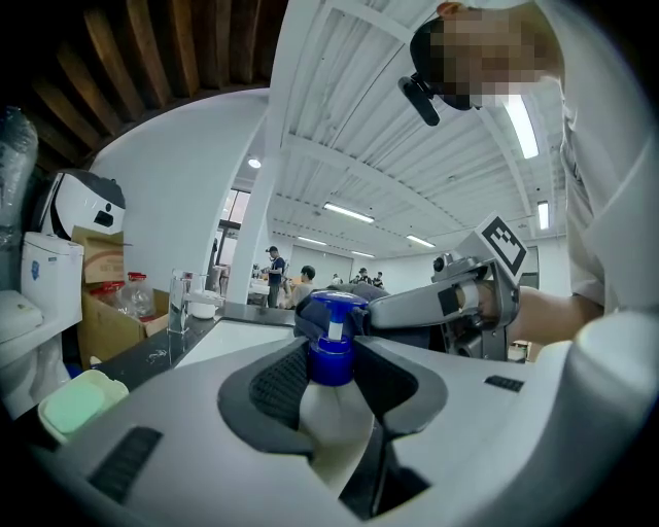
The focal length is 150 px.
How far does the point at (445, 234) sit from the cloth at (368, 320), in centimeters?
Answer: That's roughly 478.9 centimeters.
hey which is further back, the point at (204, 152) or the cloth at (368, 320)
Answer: The point at (204, 152), it's more distant.
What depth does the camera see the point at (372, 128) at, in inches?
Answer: Somewhere near 59.4 inches.
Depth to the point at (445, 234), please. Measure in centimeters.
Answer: That's 363.9 centimeters.
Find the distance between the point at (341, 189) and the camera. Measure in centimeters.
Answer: Close to 300.0 centimeters.
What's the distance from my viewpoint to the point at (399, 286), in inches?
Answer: 182.9 inches.
